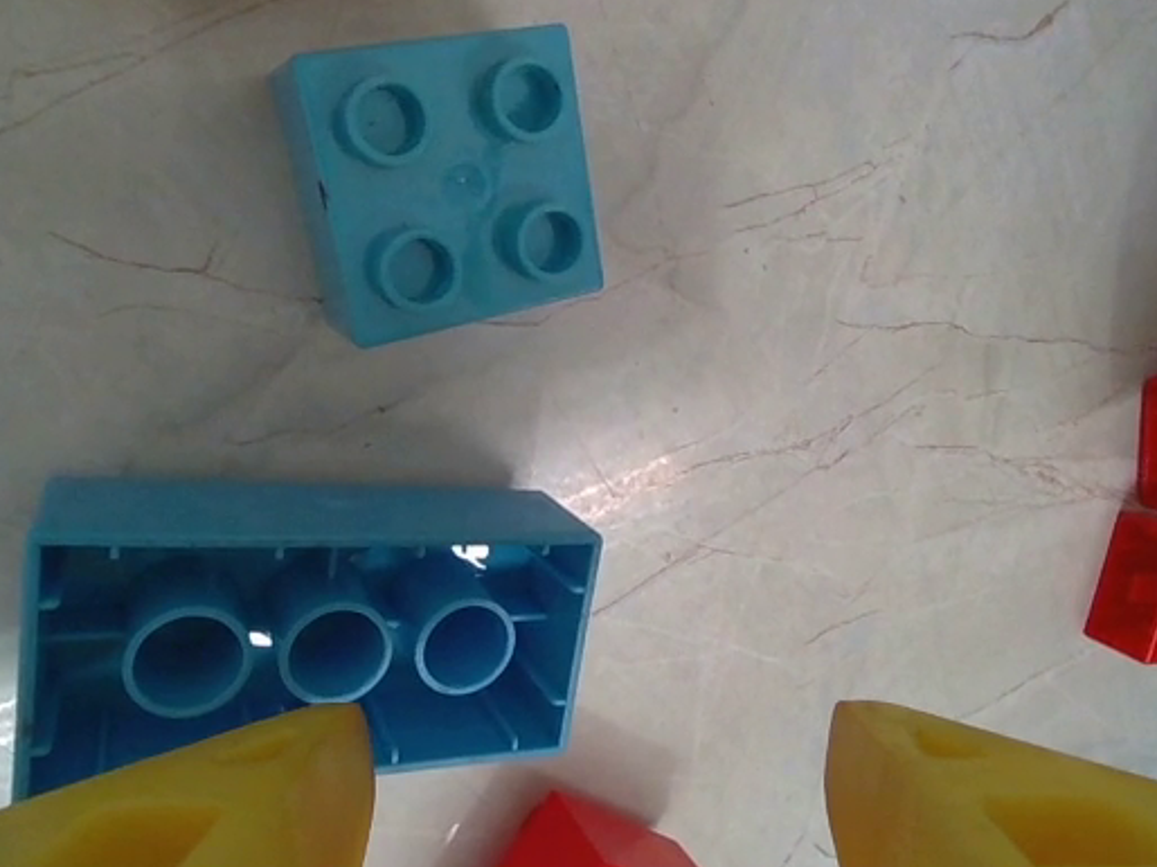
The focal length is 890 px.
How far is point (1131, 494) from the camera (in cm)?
20.7
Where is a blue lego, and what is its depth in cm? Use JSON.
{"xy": [194, 611], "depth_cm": 9.4}
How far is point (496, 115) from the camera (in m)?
0.10
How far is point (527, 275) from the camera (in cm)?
10.3
